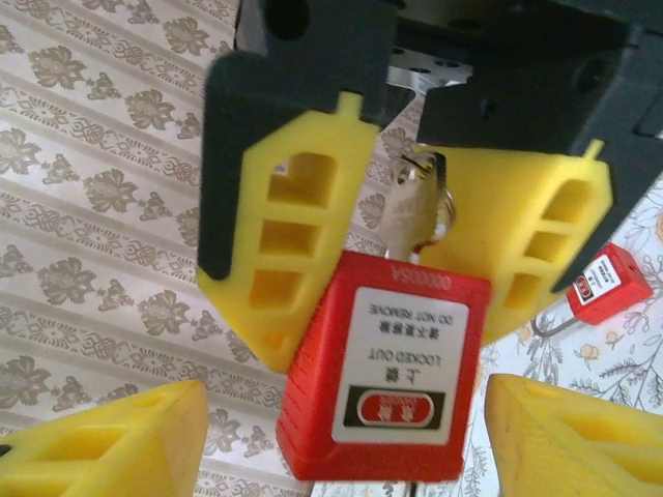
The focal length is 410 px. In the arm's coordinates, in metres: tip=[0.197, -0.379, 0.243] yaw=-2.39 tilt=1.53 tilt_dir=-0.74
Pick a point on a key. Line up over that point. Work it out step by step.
Key: pixel (414, 202)
Spot straight below the gripper: (342, 396)
Gap right in the image ≈ 0.039 m
Gap up in the image ≈ 0.032 m
Image right, in the arm's axes = (cos(yaw), sin(yaw)) = (cos(-2.39), sin(-2.39)) = (-0.731, -0.683)
Image up, in the arm's axes = (-sin(yaw), cos(yaw)) = (0.683, -0.731)
Move = gap right * image right + gap up * image up = 0.039 * (-0.731, -0.683) + 0.032 * (0.683, -0.731) = (-0.007, -0.050) m
New position = tip + move = (0.197, -0.379) + (-0.007, -0.050) = (0.190, -0.429) m
Length of the move = sqrt((-0.007)^2 + (-0.050)^2) = 0.050 m
Lined up before moving (within 0.02 m)? 0.050 >= 0.02, so no
